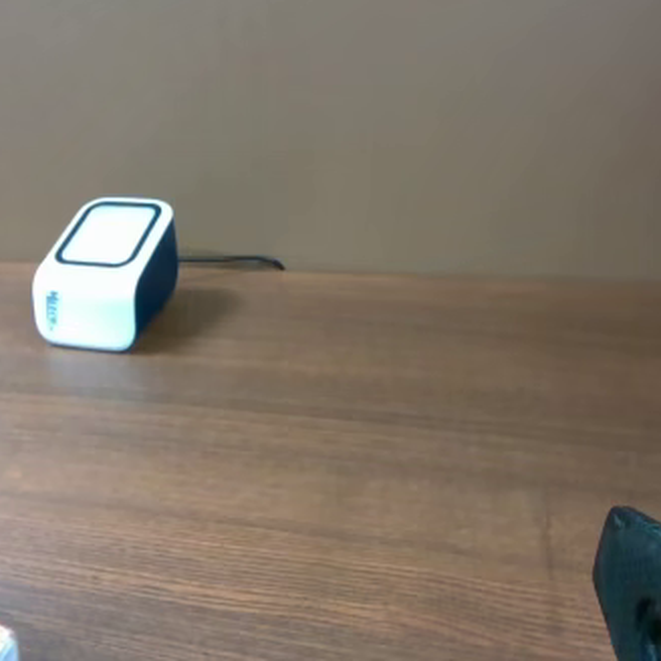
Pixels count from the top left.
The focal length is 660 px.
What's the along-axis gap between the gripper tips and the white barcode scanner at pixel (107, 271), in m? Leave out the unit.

0.391

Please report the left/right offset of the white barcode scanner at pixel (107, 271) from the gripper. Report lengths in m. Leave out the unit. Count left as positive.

+0.136

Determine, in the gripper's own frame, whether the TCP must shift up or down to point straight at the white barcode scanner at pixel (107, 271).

down

